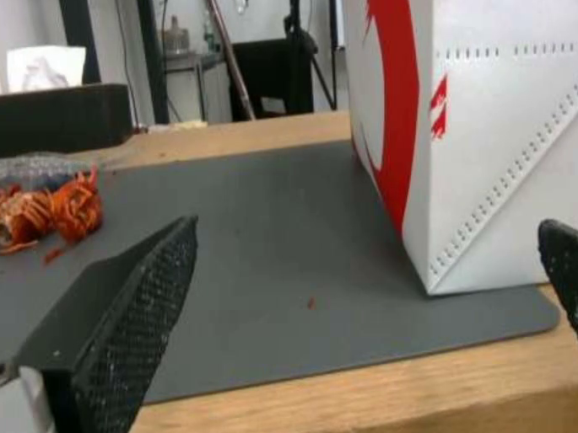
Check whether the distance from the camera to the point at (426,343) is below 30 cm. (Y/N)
Y
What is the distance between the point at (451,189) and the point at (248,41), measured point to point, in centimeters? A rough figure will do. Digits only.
266
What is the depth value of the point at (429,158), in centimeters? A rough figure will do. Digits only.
19
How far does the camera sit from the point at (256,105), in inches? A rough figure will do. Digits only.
106
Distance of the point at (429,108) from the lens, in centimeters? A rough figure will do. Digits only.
19
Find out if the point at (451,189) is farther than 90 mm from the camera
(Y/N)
Y
